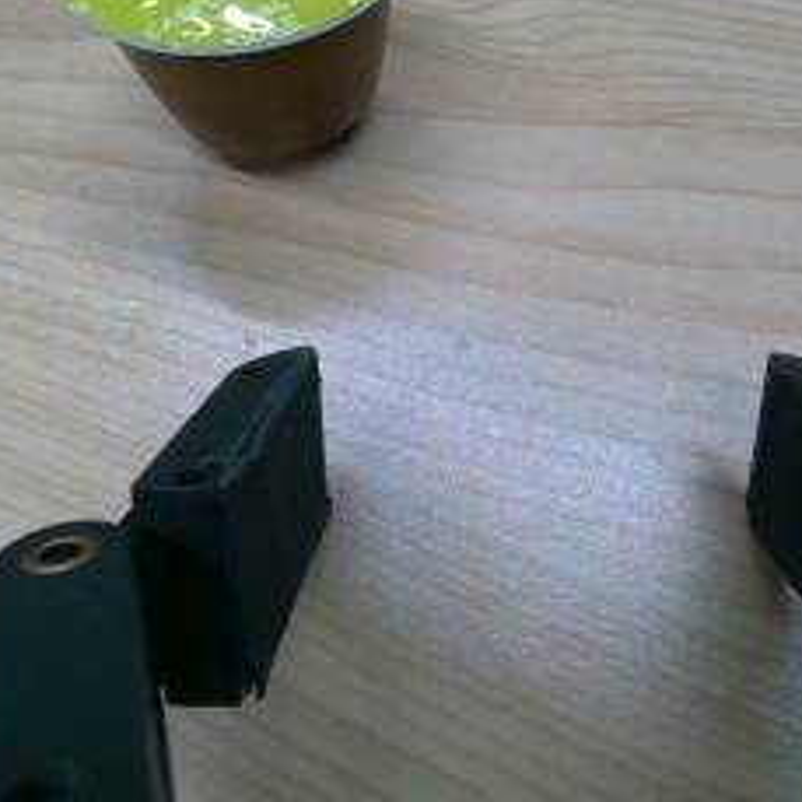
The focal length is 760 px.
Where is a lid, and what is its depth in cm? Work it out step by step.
Position in the image: (173, 5)
Endpoints: (71, 8), (362, 8)
Span in the image = 362 - 71 = 291 px
Physical span: about 4.1 cm
Distance = focal length * physical span / span in the image = 760 * 4.1 / 291 = 10.7 cm
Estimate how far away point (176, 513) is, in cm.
6.2
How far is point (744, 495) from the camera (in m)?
0.109
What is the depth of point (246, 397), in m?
0.077
